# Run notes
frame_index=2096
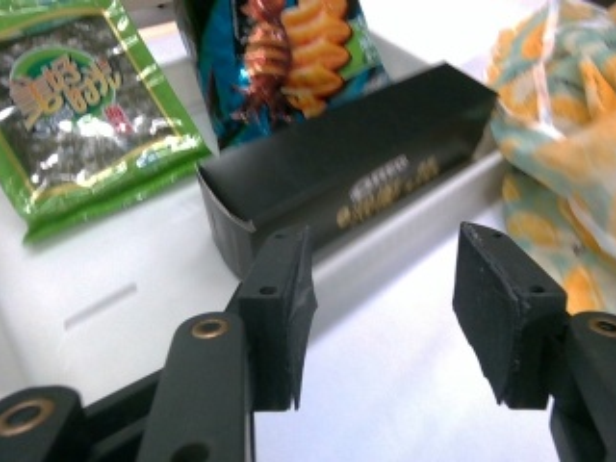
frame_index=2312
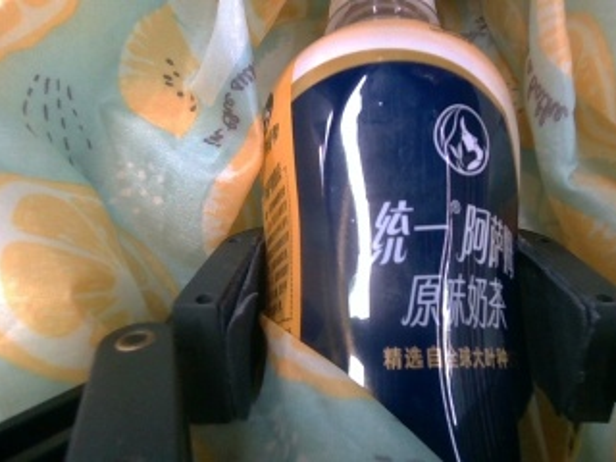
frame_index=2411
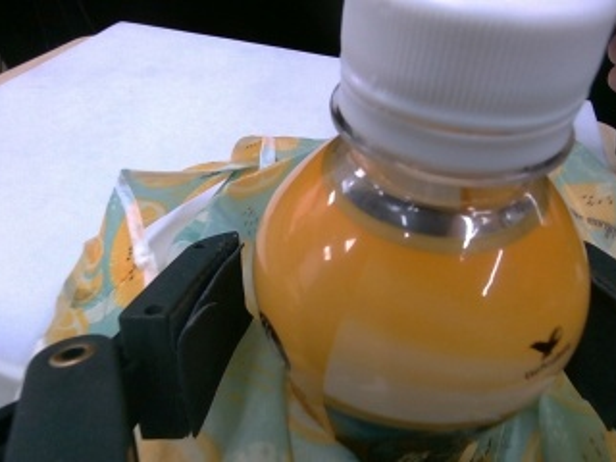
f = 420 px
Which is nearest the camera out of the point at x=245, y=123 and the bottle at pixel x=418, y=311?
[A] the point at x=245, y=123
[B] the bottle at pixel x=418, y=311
B
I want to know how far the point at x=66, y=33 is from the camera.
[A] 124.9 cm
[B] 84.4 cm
A
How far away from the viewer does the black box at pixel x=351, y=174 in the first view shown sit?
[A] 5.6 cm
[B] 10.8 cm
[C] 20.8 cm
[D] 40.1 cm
C
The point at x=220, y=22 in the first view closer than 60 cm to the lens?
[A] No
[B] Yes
B
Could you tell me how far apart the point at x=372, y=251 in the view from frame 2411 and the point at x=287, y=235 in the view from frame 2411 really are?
1.5 cm
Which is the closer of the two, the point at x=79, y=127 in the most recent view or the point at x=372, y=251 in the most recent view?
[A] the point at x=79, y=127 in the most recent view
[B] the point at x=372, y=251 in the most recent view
B
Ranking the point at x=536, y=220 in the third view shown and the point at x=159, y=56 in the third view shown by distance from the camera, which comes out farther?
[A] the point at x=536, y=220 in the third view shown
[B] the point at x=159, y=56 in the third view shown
B
